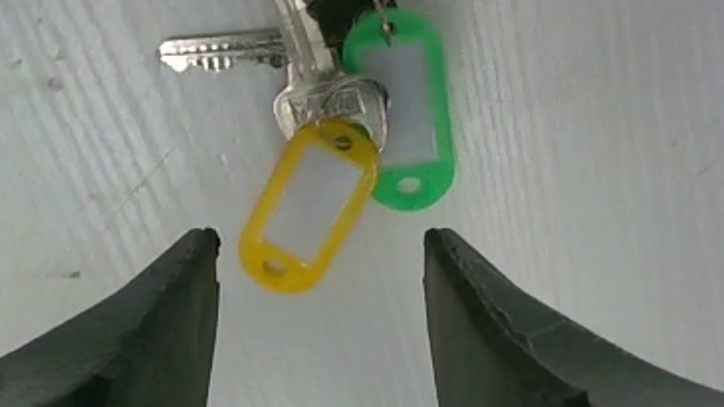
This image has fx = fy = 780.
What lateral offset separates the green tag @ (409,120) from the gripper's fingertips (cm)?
About 2.0 cm to the right, I think.
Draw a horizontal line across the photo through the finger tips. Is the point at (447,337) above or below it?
In the photo, the point at (447,337) is below the finger tips.
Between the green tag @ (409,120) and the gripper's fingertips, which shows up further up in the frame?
In the frame, the green tag @ (409,120) appears further up.
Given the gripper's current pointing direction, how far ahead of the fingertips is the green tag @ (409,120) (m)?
Approx. 0.037 m.
